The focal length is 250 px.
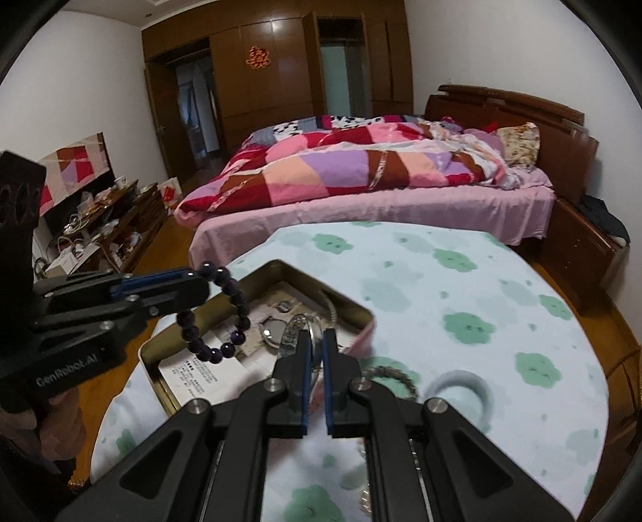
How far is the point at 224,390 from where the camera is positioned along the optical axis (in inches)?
8.31

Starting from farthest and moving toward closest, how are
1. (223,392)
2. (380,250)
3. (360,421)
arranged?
(380,250)
(223,392)
(360,421)

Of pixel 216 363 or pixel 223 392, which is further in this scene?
pixel 223 392

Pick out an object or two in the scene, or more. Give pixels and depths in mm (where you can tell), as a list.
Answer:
- thin metal ring [309, 327]
- pale jade bangle [462, 388]
- open metal tin [161, 382]: 209 mm
- brown beaded bracelet [391, 376]
- counter [462, 281]: 289 mm

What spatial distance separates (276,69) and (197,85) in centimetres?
206.5

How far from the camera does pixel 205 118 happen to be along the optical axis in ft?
11.81

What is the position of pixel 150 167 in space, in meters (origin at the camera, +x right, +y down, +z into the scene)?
(-1.966, -1.292, 2.281)

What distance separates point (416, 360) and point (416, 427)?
181 mm

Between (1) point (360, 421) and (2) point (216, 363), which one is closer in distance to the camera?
(1) point (360, 421)

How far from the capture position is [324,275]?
1.081 ft

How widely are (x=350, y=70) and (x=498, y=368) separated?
4.06 m

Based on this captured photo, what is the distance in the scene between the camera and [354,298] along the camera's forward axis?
29.7 cm

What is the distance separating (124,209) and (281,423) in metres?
2.18

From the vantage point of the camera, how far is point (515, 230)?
94.7 centimetres

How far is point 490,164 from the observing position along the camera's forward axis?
0.91 metres

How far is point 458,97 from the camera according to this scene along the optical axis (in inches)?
64.63

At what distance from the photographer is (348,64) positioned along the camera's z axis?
2.69 metres

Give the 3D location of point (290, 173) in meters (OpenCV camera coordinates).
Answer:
(-0.084, -0.373, 0.856)
